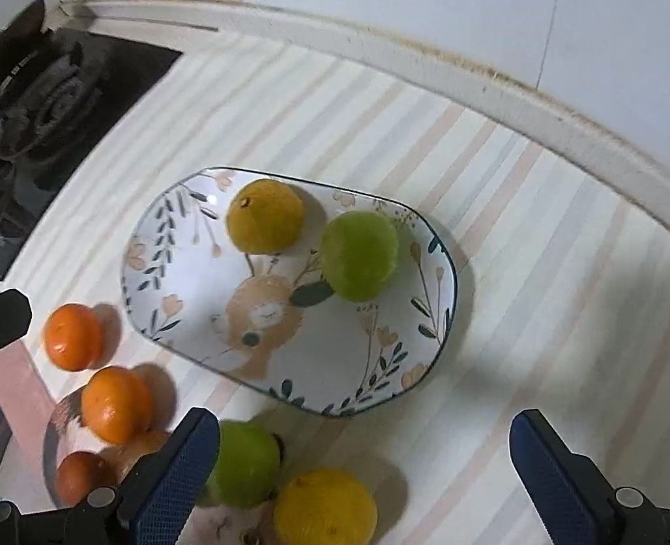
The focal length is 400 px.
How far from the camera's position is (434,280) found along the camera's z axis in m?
0.271

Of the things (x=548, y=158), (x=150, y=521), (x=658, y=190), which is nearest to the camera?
(x=150, y=521)

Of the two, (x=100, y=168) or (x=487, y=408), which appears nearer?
(x=487, y=408)

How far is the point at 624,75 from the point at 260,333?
0.334m

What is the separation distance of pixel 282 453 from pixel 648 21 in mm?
390

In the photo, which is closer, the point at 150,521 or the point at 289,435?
the point at 150,521

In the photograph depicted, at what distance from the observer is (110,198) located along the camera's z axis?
405 millimetres

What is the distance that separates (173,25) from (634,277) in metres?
0.713

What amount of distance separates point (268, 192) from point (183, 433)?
20.8cm

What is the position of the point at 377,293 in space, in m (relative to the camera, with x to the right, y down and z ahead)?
(0.028, 0.014, 0.263)

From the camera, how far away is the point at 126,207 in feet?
1.287

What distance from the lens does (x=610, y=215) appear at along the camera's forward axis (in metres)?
0.279

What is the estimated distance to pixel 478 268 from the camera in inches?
11.35

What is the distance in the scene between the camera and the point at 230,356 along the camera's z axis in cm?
28.4

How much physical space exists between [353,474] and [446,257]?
0.532 feet

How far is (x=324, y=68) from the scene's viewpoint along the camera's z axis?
404mm

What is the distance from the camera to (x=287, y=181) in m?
0.319

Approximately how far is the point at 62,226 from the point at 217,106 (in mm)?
237

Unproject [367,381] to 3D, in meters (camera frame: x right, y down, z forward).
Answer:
(0.021, 0.072, 0.262)

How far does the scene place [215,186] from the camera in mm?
346

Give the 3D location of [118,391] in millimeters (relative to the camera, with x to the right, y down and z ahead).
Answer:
(-166, 86, 264)

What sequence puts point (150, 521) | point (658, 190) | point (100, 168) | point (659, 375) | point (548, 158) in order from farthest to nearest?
point (100, 168), point (548, 158), point (658, 190), point (659, 375), point (150, 521)

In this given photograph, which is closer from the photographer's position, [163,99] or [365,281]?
[365,281]
